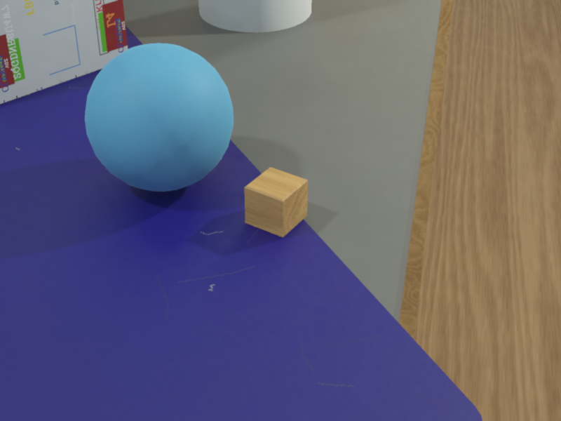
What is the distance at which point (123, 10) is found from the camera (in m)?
0.52

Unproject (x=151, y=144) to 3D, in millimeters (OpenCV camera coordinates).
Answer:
(-54, -28, 374)

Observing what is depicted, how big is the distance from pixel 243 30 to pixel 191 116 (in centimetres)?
21.1

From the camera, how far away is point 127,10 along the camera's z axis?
0.60 meters

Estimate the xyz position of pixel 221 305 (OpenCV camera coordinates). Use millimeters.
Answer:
(-23, 37, 348)

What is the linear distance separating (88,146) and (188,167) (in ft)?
0.28

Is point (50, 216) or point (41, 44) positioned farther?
point (41, 44)

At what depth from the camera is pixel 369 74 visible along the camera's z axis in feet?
1.71

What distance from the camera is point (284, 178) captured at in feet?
1.27

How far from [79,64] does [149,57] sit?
0.470ft

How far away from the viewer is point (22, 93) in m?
0.49

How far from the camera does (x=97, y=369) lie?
0.32 meters

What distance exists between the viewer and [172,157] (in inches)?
14.92

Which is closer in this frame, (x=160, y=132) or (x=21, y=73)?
(x=160, y=132)

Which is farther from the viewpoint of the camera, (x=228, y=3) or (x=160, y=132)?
(x=228, y=3)

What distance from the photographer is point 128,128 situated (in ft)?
1.22

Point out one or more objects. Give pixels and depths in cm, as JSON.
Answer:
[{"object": "block", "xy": [275, 201], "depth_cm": 37.6}]

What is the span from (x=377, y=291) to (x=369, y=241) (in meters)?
0.03
